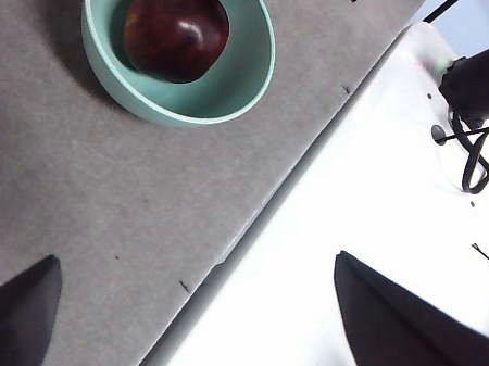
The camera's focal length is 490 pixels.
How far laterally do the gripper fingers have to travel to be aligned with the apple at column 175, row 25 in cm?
1.4 cm left
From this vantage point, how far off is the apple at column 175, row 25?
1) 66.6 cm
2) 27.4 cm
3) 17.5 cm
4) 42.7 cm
2
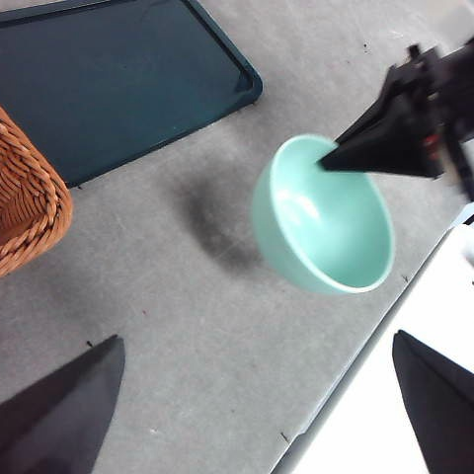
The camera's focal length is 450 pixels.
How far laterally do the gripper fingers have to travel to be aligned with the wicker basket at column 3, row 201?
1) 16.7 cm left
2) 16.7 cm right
1
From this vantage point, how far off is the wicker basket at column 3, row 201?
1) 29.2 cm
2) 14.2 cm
1
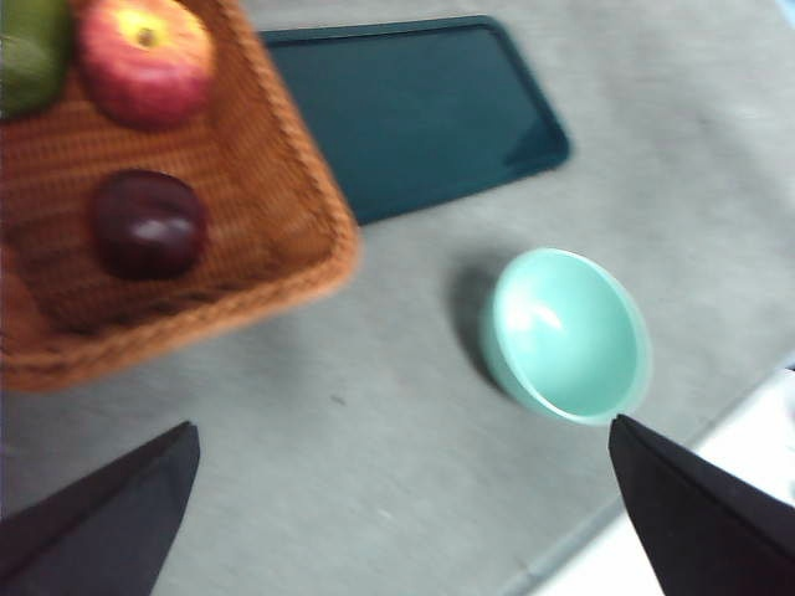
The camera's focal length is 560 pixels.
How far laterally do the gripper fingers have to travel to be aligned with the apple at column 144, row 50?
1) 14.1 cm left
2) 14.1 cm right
1
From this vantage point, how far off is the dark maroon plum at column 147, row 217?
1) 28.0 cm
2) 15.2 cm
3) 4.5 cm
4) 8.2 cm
1
